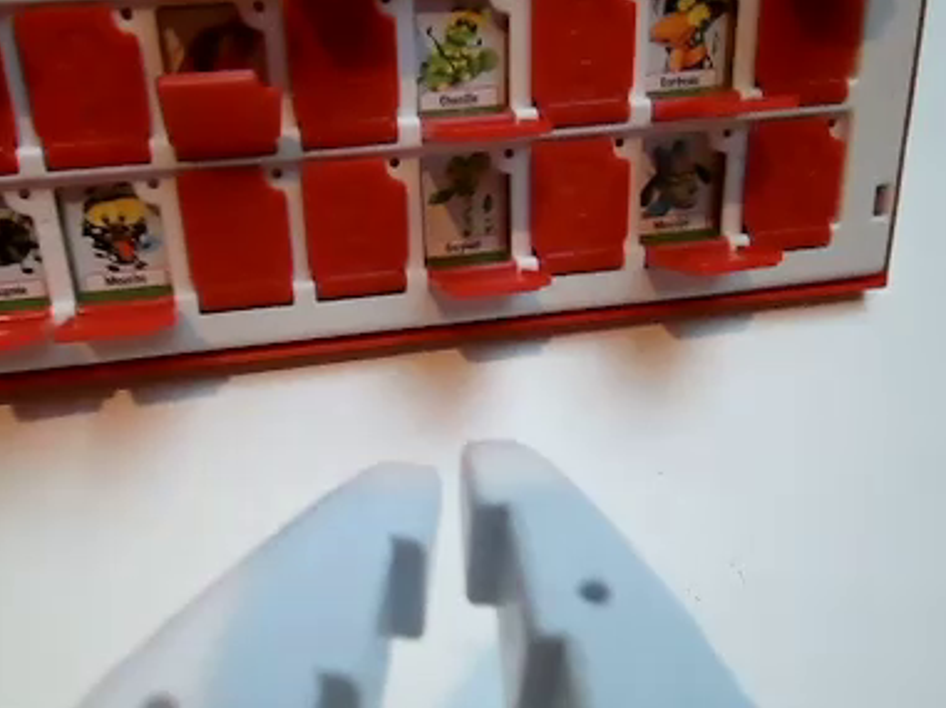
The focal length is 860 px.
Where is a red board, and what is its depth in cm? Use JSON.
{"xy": [338, 28], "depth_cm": 21.0}
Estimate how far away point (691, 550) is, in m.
0.226
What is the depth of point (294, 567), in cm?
8.4
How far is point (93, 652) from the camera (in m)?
0.207
